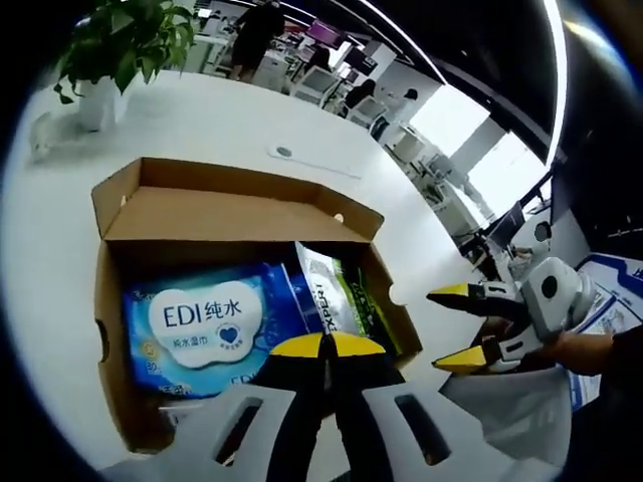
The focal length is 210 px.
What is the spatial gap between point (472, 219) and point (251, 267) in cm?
228.4

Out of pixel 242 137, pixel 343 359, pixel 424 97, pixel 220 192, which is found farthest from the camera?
pixel 424 97

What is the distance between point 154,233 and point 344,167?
1.816 ft

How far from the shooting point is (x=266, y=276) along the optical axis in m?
0.195

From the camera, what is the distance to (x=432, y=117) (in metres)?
4.468

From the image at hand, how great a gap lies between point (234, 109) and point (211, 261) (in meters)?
0.538

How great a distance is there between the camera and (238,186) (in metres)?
0.288

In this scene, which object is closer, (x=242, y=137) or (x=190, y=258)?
(x=190, y=258)

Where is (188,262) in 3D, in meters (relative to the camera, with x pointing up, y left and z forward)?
(-0.020, 0.123, 0.157)

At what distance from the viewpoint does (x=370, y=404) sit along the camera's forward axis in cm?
4.9

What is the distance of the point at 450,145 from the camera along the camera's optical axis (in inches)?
166.68

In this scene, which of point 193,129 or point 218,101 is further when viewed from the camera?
point 218,101

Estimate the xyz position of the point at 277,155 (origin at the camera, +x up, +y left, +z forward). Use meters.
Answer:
(0.195, 0.118, 0.454)

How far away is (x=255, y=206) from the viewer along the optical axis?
0.269m

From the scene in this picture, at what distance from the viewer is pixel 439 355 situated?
0.341 m

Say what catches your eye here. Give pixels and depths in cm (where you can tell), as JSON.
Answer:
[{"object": "white round desk", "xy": [211, 121], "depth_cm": 40.3}, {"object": "potted plant", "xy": [113, 45]}, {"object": "shoe box", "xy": [233, 216], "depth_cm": 21.3}]

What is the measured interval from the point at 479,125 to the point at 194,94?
5633mm

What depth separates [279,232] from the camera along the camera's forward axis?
0.697 feet
